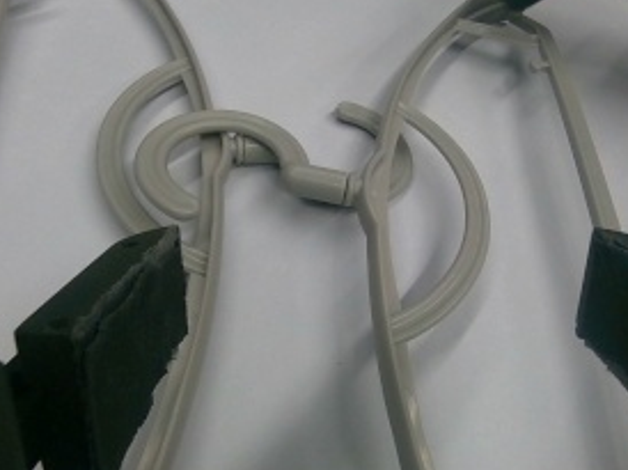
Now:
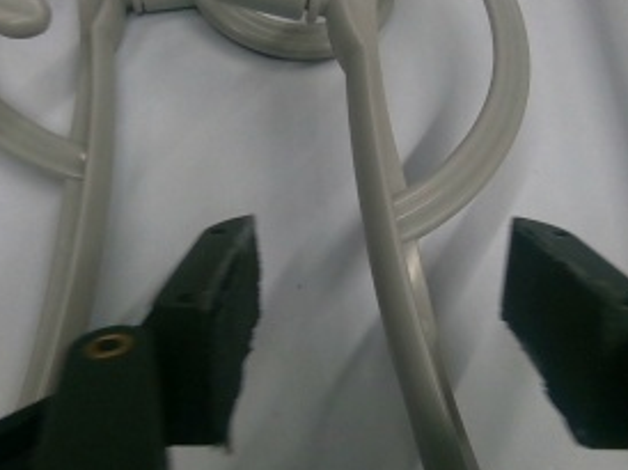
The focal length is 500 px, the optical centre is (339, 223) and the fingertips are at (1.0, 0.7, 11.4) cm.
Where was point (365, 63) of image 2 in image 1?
[378, 234]
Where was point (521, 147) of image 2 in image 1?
[481, 283]
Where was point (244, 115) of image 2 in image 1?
[305, 242]
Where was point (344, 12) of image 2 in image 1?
[367, 202]
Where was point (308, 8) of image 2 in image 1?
[345, 199]
